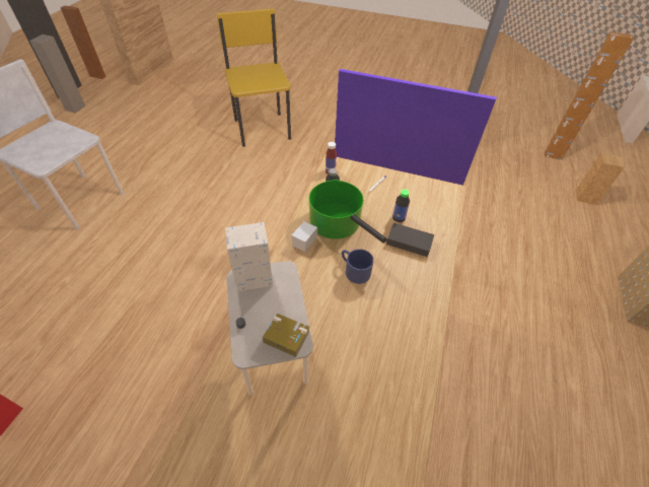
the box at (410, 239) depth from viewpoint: 1.43 metres
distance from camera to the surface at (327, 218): 1.39 metres
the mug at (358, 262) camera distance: 1.38 metres
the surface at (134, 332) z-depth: 2.11 metres
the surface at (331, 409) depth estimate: 1.07 metres
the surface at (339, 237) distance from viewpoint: 1.46 metres
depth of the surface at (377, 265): 1.39 metres
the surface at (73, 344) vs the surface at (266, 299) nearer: The surface at (266, 299)
